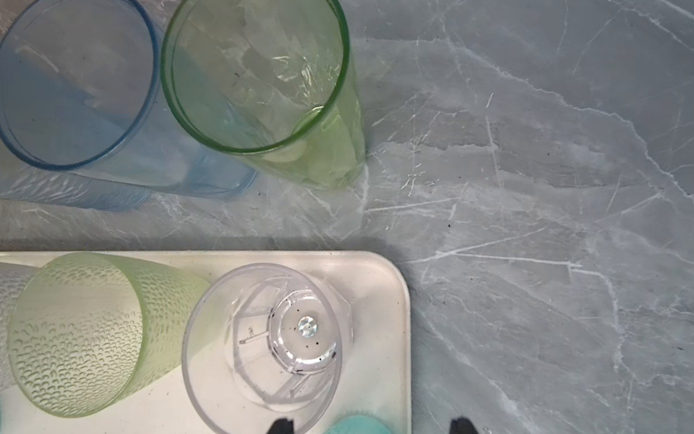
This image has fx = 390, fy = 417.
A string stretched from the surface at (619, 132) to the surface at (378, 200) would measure 0.179 metres.
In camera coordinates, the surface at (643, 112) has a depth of 0.265 metres.
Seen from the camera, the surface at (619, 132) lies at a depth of 0.267 metres.
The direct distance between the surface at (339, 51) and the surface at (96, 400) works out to 0.196 metres.
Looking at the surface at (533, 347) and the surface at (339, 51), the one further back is the surface at (533, 347).
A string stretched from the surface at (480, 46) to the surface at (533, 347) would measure 0.210 metres.
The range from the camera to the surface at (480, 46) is 0.294 metres.
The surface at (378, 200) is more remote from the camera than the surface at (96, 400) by 0.088 metres.
